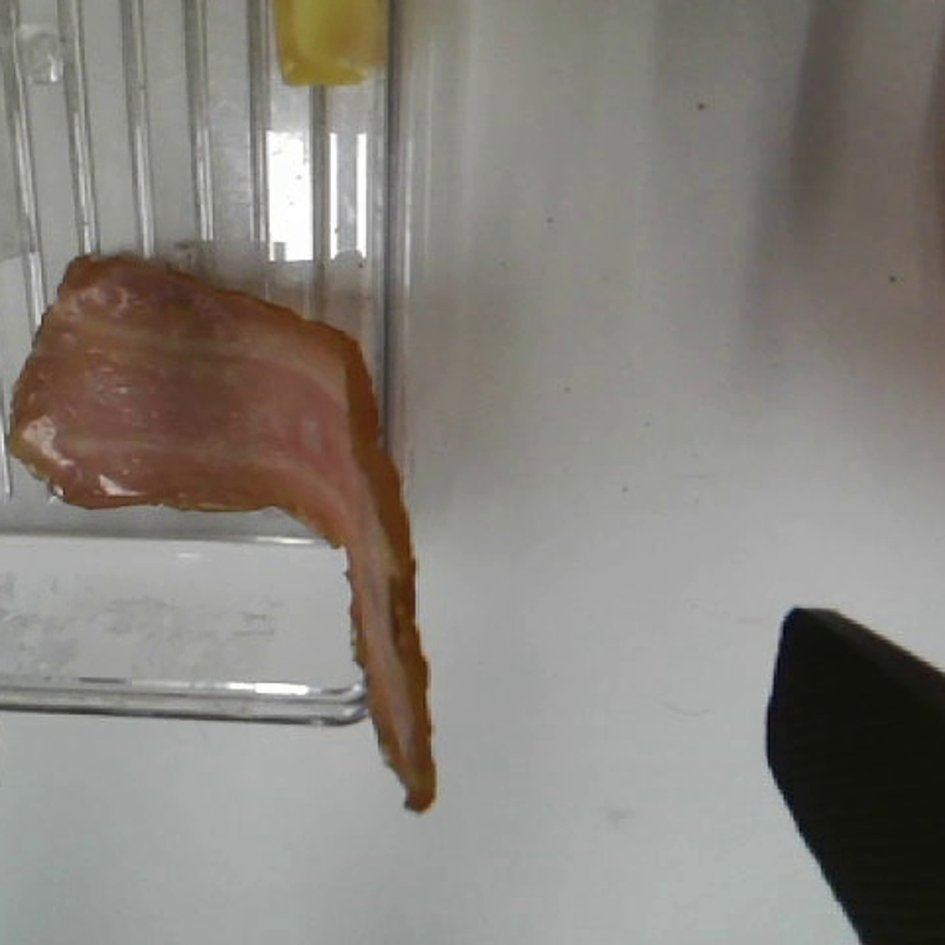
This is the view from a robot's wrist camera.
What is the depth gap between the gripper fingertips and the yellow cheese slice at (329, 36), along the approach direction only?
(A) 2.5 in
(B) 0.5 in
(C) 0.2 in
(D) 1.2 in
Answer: A
